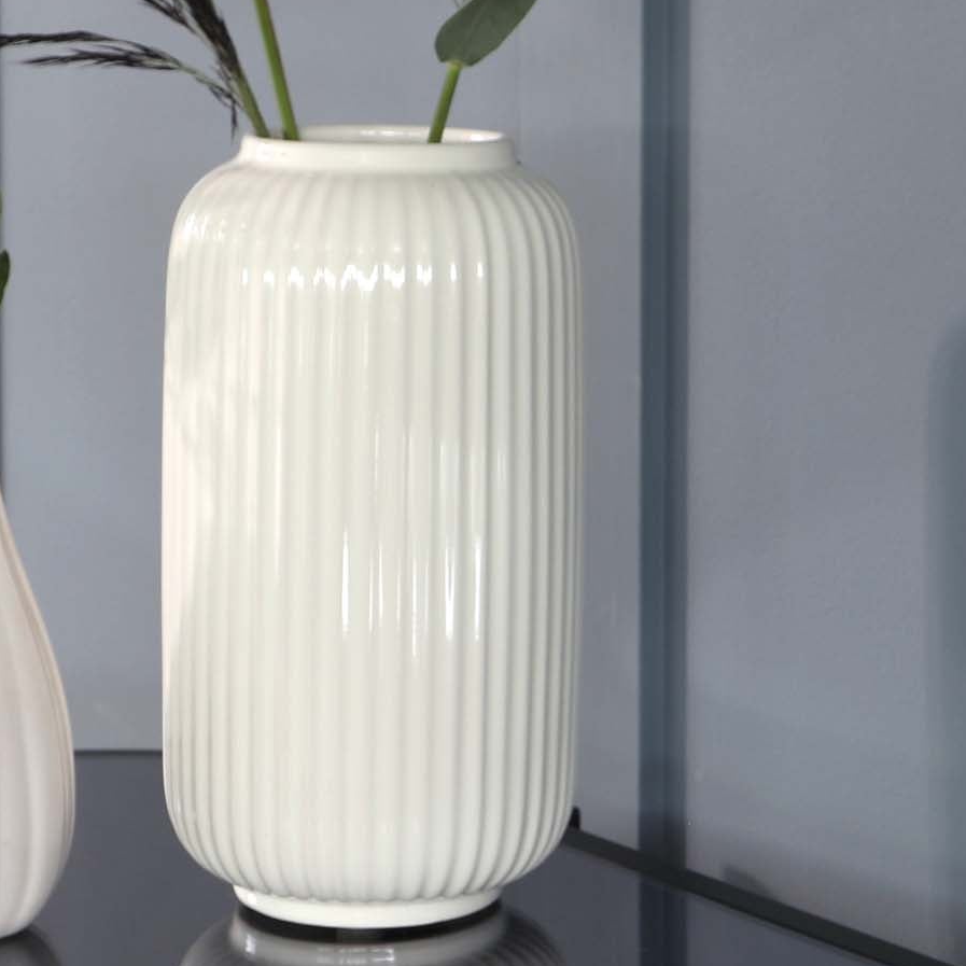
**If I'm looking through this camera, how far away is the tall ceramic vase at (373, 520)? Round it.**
115 centimeters.

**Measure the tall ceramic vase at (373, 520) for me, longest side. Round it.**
22 centimeters.

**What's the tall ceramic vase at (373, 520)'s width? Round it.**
11 centimeters.

